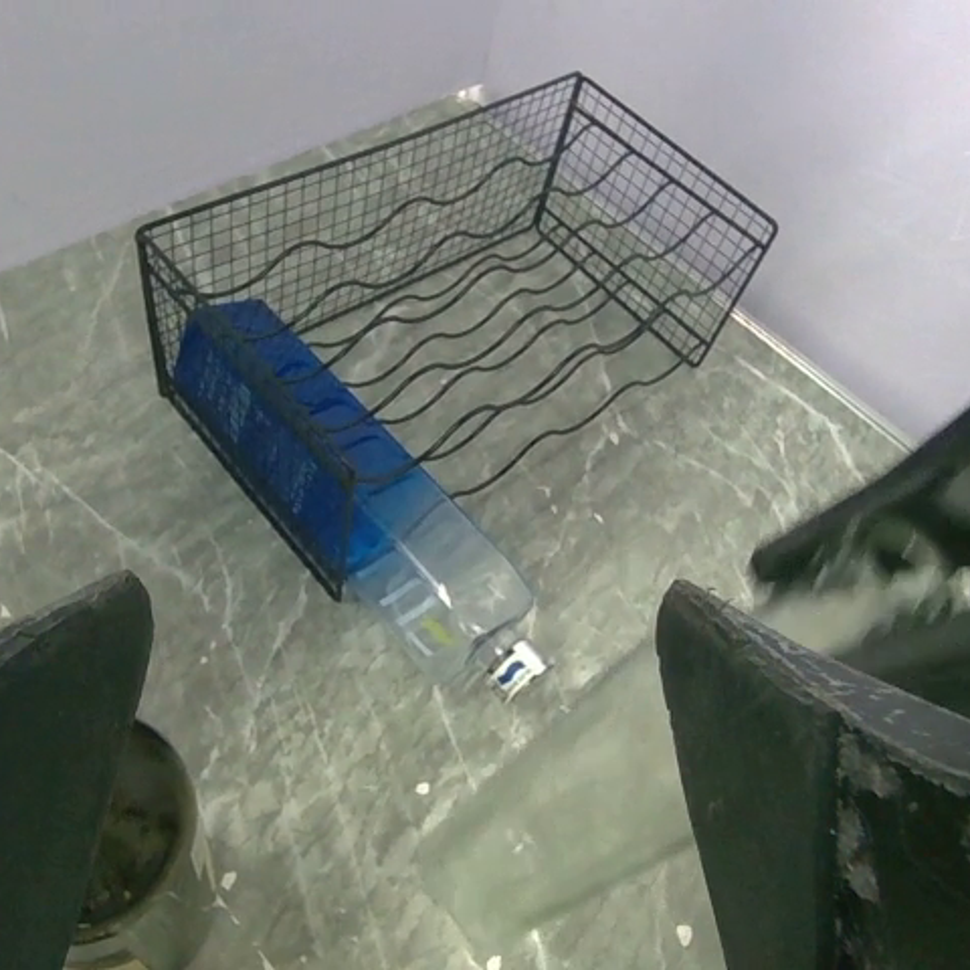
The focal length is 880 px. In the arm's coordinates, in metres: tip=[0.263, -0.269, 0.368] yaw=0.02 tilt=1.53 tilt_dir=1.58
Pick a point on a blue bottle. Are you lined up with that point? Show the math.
Blue bottle: at (429, 570)
Spot straight below the gripper: (301, 947)
Offset right in the image ≈ 0.052 m
Offset up in the image ≈ 0.185 m
Image right, in the arm's axes = (cos(yaw), sin(yaw)) = (cos(0.02), sin(0.02)) = (1.000, 0.020)
Image up, in the arm's axes = (-sin(yaw), cos(yaw)) = (-0.020, 1.000)
Move = offset right · image right + offset up · image up = 0.052 · (1.000, 0.020) + 0.185 · (-0.020, 1.000) = (0.048, 0.186) m
Target = tip + move = (0.263, -0.269) + (0.048, 0.186) = (0.311, -0.083) m
Length of the move = √(0.048² + 0.186²) = 0.192 m
Lined up (within 0.02 m)? 0.192 ≥ 0.02, so no
